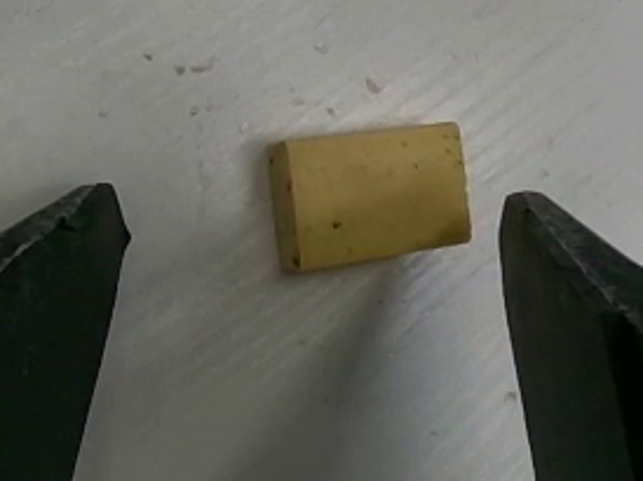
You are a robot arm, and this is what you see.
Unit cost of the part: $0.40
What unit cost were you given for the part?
$0.40
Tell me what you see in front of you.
I see a yellow rectangular block with a few dark specks lying on a pale, scuffed surface. Small bits of debris are scattered around it. My two dark gripper fingers come in from the left and right edges of the view.
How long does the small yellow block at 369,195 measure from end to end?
around 34 mm
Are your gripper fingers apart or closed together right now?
My gripper fingers are apart, with a gap between them.
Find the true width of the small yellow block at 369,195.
around 22 mm
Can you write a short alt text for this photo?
A yellow block with dark specks lies on a pale surface between two dark gripper fingers.
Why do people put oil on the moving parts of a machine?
Oil reduces friction, so the parts move smoothly and wear out more slowly.
